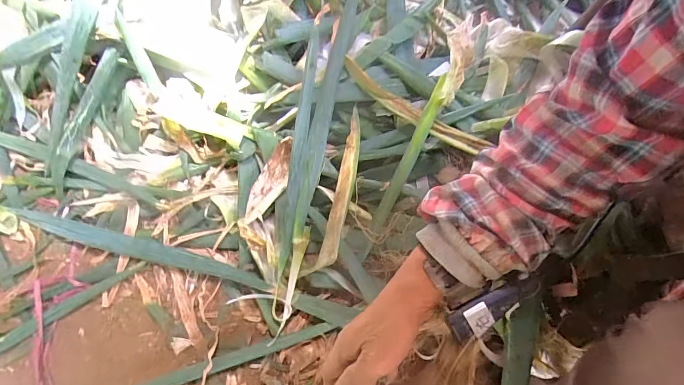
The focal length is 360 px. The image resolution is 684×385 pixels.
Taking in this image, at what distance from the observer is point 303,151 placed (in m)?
0.62

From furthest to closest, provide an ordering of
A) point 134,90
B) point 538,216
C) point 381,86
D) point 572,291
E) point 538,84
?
point 134,90
point 381,86
point 538,84
point 572,291
point 538,216

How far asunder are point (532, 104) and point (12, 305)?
0.84m

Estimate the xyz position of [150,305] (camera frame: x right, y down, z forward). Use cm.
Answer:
(-32.8, 19.4, 61.8)

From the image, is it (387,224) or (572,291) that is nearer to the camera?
(572,291)

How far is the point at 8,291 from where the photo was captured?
641mm

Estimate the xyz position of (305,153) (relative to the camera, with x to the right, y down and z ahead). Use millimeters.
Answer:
(-62, -67, 617)

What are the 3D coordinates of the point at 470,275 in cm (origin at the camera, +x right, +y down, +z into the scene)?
(10.6, 6.9, 29.9)

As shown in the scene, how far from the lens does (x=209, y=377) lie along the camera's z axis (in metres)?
0.56

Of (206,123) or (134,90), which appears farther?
(134,90)

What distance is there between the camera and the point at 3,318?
24.67 inches

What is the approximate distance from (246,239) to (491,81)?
1.499 feet

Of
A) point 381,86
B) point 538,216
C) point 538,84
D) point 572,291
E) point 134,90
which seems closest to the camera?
point 538,216

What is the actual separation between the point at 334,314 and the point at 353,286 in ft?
0.18

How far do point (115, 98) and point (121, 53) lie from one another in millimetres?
97

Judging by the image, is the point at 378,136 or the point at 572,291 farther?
the point at 378,136

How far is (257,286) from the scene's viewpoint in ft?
1.96

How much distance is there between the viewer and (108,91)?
0.71 m

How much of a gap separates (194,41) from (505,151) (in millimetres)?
606

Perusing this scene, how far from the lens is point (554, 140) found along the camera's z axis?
0.888 feet

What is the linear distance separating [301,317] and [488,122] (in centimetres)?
41.4

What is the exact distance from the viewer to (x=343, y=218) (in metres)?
0.57

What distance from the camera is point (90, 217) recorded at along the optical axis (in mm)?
677
